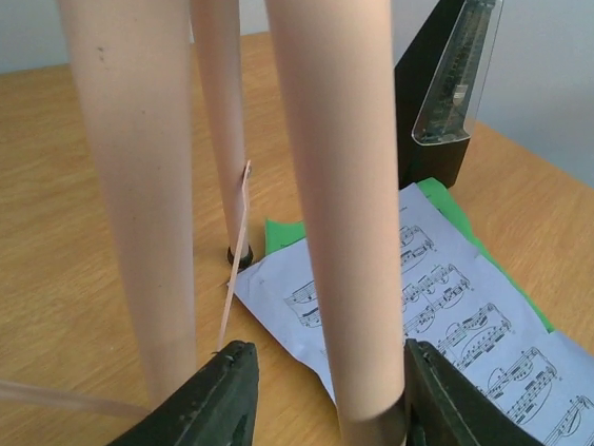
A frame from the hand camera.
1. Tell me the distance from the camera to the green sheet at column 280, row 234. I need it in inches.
13.7 in or so.
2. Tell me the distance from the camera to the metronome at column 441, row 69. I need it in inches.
15.0 in or so.
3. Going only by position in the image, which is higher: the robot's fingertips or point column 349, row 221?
In the image, point column 349, row 221 appears higher than the robot's fingertips.
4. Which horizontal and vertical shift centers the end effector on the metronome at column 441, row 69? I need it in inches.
Adjust 4.0 in to the right and 1.2 in up.
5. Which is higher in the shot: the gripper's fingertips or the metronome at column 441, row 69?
In the shot, the metronome at column 441, row 69 appears higher than the gripper's fingertips.
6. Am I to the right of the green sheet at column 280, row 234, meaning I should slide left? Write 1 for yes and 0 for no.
1
